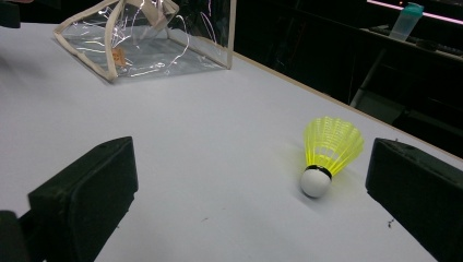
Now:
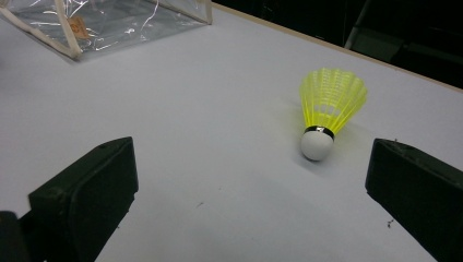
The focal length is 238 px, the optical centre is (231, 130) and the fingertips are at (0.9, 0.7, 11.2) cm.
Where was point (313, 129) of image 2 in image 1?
[313, 168]
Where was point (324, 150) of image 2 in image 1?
[322, 187]
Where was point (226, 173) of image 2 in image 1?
[230, 196]
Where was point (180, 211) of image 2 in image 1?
[185, 222]
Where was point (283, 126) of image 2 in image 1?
[286, 163]
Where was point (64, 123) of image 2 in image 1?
[93, 133]
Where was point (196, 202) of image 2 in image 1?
[201, 217]
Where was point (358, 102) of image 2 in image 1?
[355, 149]
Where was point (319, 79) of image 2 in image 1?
[321, 125]
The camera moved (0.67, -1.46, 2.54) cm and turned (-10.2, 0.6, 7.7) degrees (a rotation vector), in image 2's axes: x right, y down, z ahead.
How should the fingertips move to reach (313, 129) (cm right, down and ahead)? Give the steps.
Same point in image 1: (313, 168)
Lens distortion: small
Corrected for the turn = (313, 168) rotated by (10.2, -0.6, -7.7) degrees = (311, 114)
Disparity in y = 114 - 129 = -15 px
Pixels from centre = 114 - 130 = -16 px
Depth = (focal length · move down - pixels from centre · move ahead) / disparity = (238 · (-1.46) - (-16) · 2.54) / (-15) = (-347.48 - (-40.64)) / (-15) = -306.84 / (-15) = 20.5 cm
Right of the camera = (x - centre x) · depth / focal length = (313 - 231) · 20.5 / 238 = 7.1 cm
Down from the camera = (y - centre y) · depth / focal length = (129 - 130) · 20.5 / 238 = -0.1 cm
From the fingertips = (right, down, depth) - fingertips = (7.1, -0.1, 20.5) - (0.9, 0.7, 11.2) = (6.2, -0.8, 9.3) cm
Between the fingers? no
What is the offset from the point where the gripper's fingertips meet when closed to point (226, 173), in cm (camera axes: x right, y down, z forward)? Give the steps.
Same point in image 1: (230, 196)
Lens distortion: small
Corrected for the turn = (230, 196) rotated by (10.2, -0.6, -7.7) degrees = (233, 152)
Disparity in y = 152 - 173 = -21 px
Pixels from centre = 152 - 130 = 22 px
Depth = (focal length · move down - pixels from centre · move ahead) / disparity = (238 · (-1.46) - 22 · 2.54) / (-21) = (-347.48 - 55.88) / (-21) = -403.36 / (-21) = 19.2 cm
Right of the camera = (x - centre x) · depth / focal length = (226 - 231) · 19.2 / 238 = -0.4 cm
Down from the camera = (y - centre y) · depth / focal length = (173 - 130) · 19.2 / 238 = 3.5 cm
From the fingertips = (right, down, depth) - fingertips = (-0.4, 3.5, 19.2) - (0.9, 0.7, 11.2) = (-1.3, 2.8, 8.0) cm
Between the fingers? no
